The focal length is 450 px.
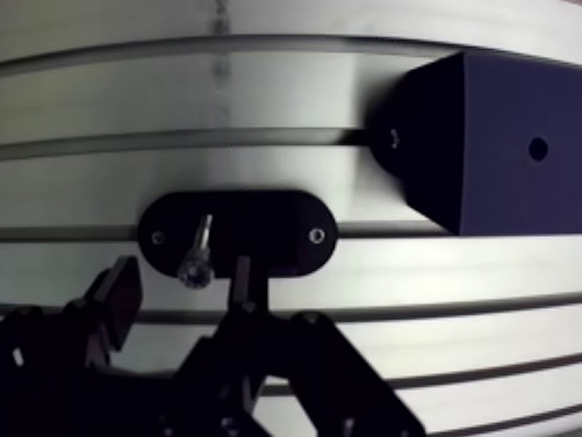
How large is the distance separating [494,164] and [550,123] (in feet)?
0.113

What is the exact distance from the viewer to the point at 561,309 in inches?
10.30

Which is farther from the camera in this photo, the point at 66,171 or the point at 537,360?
the point at 537,360

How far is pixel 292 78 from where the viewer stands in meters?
0.223

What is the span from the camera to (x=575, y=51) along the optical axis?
22.6cm

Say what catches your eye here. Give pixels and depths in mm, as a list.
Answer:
- dark block (495, 140): 164 mm

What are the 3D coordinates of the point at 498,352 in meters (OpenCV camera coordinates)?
(0.140, 0.088, 0.264)

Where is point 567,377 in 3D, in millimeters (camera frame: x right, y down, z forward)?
(212, 117, 274)

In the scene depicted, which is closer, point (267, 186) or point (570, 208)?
point (570, 208)

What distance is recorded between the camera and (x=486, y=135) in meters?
0.163

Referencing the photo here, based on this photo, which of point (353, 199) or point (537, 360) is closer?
point (353, 199)

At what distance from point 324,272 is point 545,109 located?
143 millimetres

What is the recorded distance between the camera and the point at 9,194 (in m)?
0.225

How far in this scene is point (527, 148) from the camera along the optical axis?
0.165 m

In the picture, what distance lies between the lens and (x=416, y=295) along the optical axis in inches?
9.89

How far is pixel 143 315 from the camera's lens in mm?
250

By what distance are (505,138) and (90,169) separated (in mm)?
207

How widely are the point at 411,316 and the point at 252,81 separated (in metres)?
0.163
